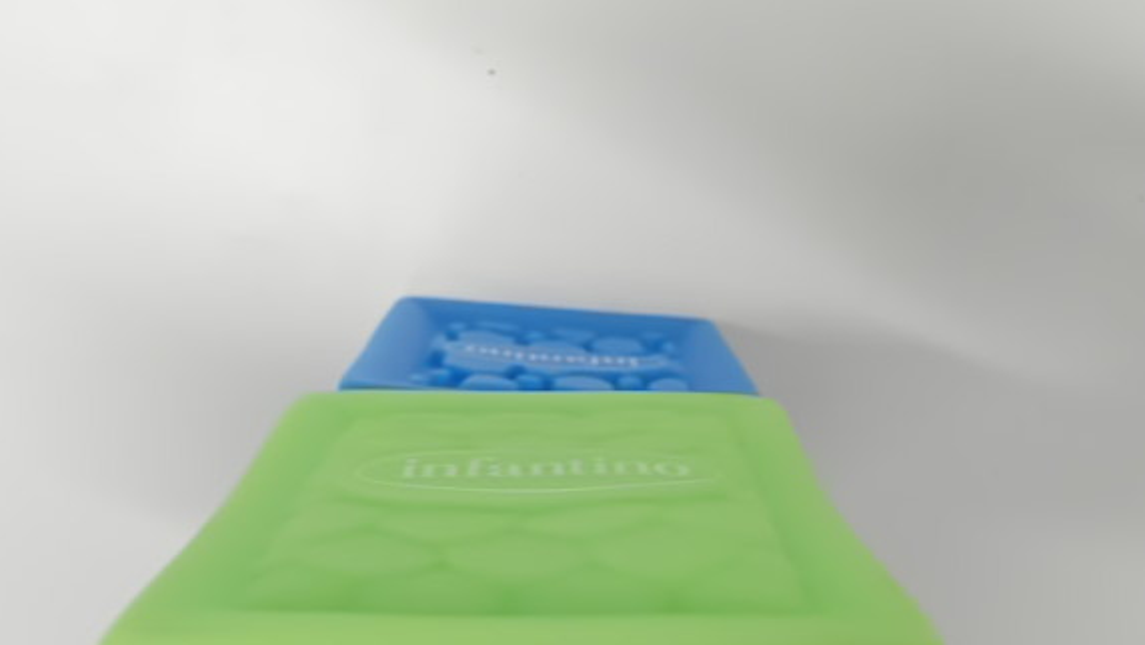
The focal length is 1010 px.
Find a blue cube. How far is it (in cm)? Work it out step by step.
Location: (435, 343)
Opposite edges: (368, 342), (732, 351)
Apparent span = √((732 - 368)² + (351 - 342)²) = 364 px
Physical span ≈ 5.4 cm
Distance = focal length × physical span / apparent span = 1010 × 5.4 / 364 = 15.0 cm
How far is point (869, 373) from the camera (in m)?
0.17
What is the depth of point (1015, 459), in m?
0.18
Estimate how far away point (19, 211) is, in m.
0.17
